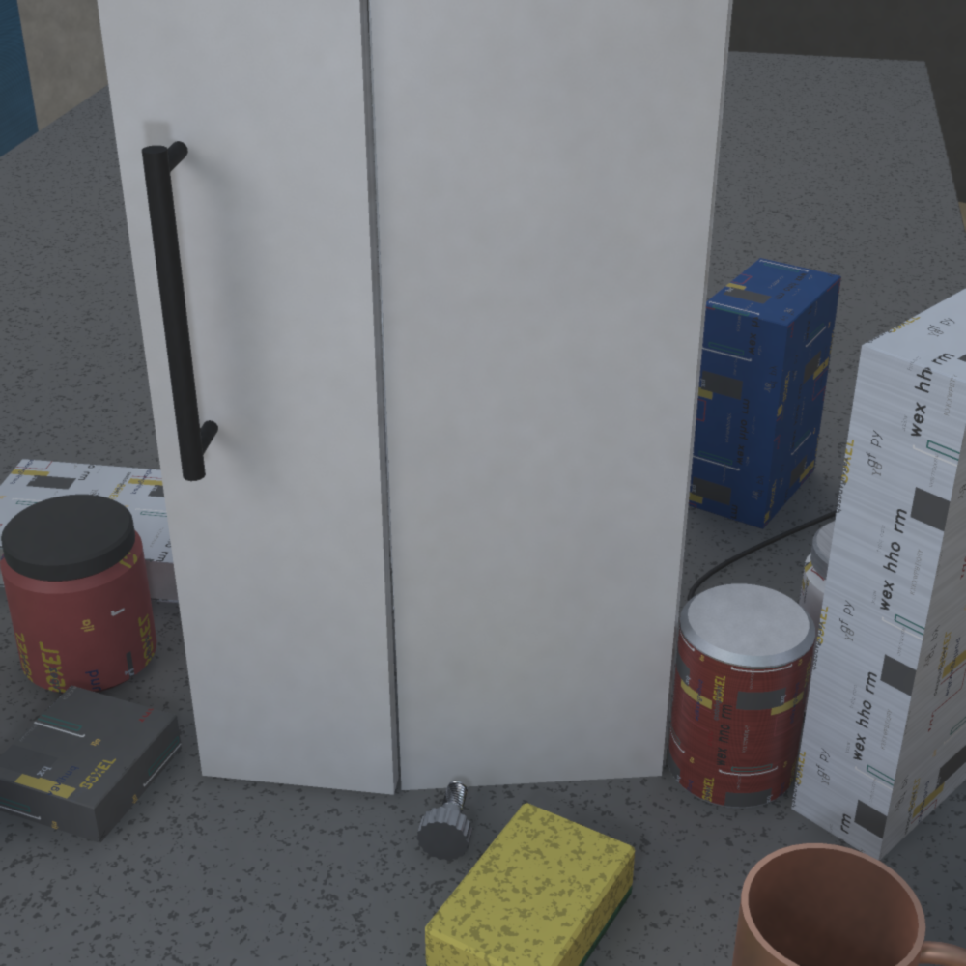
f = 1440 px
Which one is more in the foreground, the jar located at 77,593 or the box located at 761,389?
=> jar
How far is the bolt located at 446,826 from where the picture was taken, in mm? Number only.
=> 774
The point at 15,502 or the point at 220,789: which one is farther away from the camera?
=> point at 15,502
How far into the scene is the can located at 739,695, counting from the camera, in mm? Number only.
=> 774
